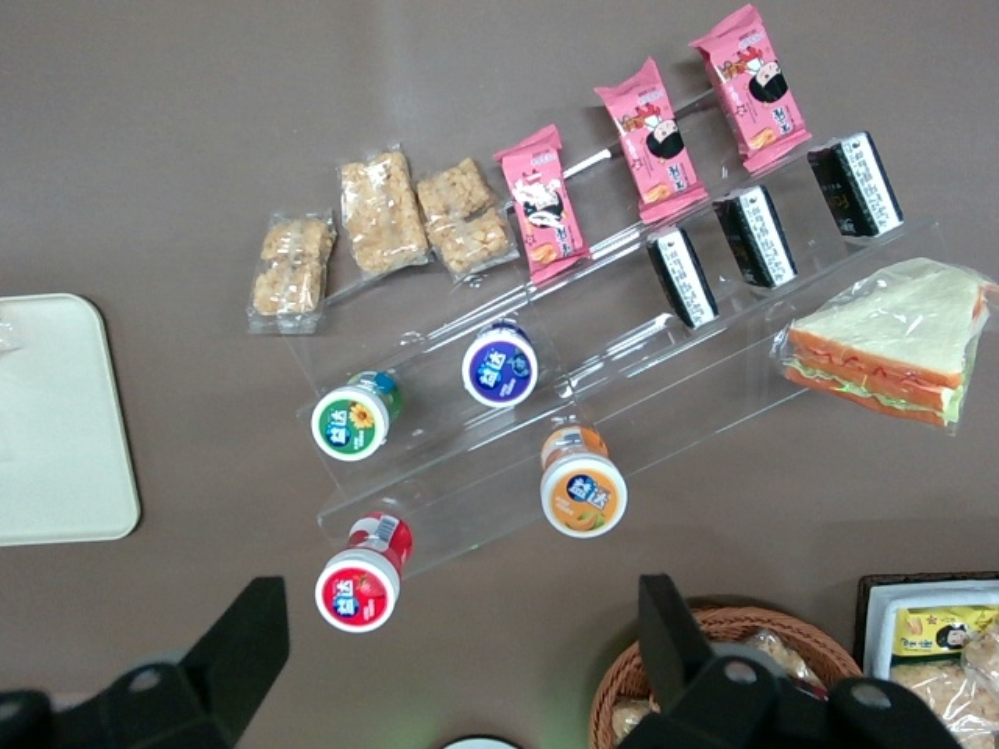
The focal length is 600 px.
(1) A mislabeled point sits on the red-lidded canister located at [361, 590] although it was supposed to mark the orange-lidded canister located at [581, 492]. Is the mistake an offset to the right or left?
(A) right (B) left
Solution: B
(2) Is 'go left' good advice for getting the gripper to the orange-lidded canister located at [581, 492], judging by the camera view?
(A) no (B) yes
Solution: A
